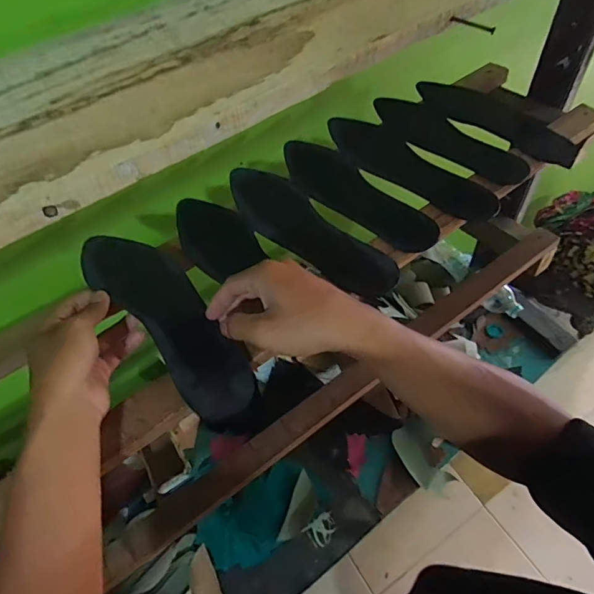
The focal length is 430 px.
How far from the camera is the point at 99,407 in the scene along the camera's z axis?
33.2 cm

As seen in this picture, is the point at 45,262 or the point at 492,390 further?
the point at 45,262

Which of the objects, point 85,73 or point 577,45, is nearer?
point 85,73

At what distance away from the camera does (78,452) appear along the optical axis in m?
0.300

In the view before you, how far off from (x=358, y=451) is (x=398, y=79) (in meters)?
0.655

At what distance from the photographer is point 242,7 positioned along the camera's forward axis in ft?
0.946

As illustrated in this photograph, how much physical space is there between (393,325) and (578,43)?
49.3 cm

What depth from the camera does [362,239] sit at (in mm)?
461

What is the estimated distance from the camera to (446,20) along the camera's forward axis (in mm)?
274

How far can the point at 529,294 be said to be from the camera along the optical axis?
54.90 inches

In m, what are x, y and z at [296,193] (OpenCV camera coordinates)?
(0.000, -0.124, 0.511)

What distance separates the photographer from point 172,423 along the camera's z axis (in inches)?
14.21

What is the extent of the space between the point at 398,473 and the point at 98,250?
616 millimetres

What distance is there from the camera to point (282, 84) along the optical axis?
0.233 metres

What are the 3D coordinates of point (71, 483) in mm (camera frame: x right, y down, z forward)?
(-150, 124, 291)

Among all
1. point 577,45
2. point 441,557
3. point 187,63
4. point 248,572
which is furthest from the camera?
point 441,557

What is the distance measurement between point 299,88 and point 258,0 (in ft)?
0.353

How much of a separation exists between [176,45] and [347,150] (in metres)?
0.328

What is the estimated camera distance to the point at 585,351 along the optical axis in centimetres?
146.9

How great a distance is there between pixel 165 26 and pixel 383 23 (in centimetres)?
14.3

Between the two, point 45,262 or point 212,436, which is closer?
point 45,262

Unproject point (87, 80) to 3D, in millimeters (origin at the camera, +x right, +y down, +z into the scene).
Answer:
(-122, -127, 245)

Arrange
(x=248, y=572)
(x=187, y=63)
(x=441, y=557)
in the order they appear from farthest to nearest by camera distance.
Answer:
(x=441, y=557)
(x=248, y=572)
(x=187, y=63)
